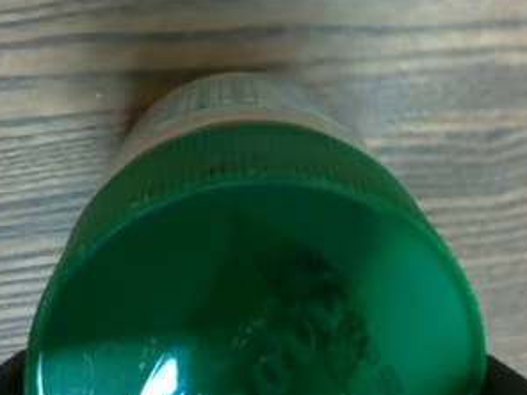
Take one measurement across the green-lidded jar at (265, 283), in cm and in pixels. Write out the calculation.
Physical size ≈ 5.5 cm
Endpoints: (50, 283), (467, 283)
Apparent size = 467 − 50 = 417 px
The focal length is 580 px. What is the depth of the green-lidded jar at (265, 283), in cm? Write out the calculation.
Depth = focal length × physical size / apparent size = 580 × 5.5 / 417 = 7.6 cm
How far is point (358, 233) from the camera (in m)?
0.076
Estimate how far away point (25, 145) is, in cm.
15.3
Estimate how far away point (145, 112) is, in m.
0.149
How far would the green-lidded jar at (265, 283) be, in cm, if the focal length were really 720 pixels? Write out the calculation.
Depth = focal length × physical size / apparent size = 720 × 5.5 / 417 = 9.5 cm
